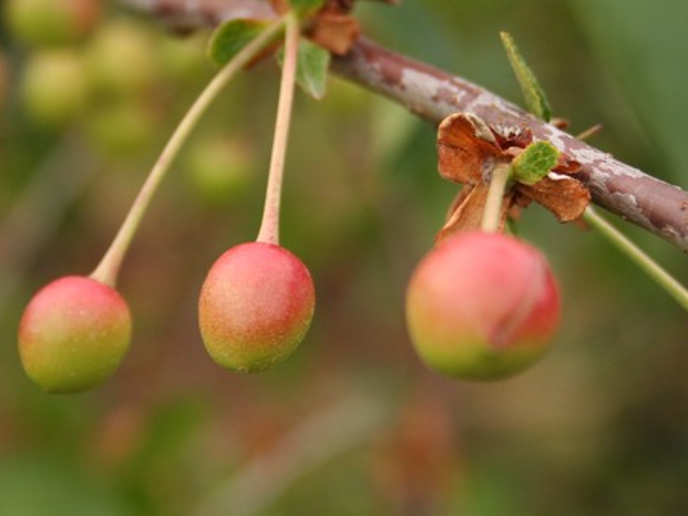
How far off is the cherry stem at (x=169, y=156) from whoever took this picture? Report lengths in cm.
=> 17.4 cm.
How far does the unripe cherry at (x=481, y=306) lie from the point of view of this shot? Report lengths in cm.
=> 13.8 cm.
Need depth of point (x=368, y=60) from the camera. Report lengths in cm.
=> 18.5 cm.
